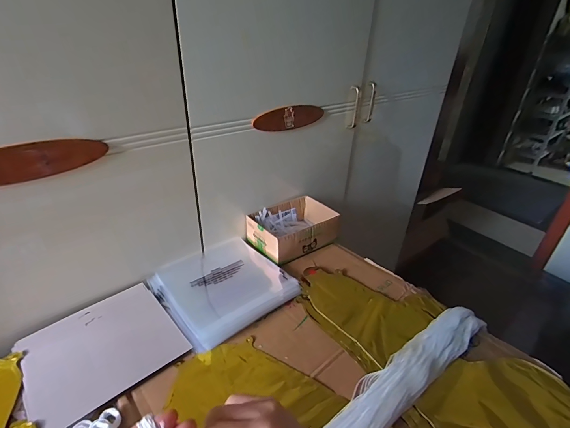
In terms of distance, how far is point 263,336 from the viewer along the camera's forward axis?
52.0cm

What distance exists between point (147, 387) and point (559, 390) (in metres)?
0.609

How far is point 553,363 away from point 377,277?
1.999 meters

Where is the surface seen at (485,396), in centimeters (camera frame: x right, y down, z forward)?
(29.2, 26.5, 45.8)

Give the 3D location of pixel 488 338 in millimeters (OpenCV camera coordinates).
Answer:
(360, 219, 557)

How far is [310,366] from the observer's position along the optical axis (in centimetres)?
47.7

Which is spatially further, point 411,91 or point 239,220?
point 411,91

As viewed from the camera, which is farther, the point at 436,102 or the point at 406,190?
the point at 406,190

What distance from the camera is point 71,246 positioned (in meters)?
0.592

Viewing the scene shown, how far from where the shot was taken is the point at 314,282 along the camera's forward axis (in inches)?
24.88

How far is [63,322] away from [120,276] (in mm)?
133

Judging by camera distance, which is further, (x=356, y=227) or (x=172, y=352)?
(x=356, y=227)

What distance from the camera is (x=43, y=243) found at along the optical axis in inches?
22.38

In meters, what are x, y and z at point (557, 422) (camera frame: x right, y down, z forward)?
(0.384, 0.293, 0.443)

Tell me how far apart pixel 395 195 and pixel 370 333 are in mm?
920

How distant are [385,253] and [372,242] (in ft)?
0.283

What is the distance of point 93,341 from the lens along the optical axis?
48.9 centimetres

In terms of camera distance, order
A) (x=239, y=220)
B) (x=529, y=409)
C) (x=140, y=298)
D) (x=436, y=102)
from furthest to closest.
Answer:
(x=436, y=102) → (x=239, y=220) → (x=140, y=298) → (x=529, y=409)

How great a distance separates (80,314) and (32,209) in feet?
0.659

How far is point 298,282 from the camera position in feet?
2.027

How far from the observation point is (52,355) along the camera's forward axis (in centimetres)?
46.4

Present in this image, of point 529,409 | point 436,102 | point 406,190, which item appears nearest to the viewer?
point 529,409

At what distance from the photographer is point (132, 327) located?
518mm
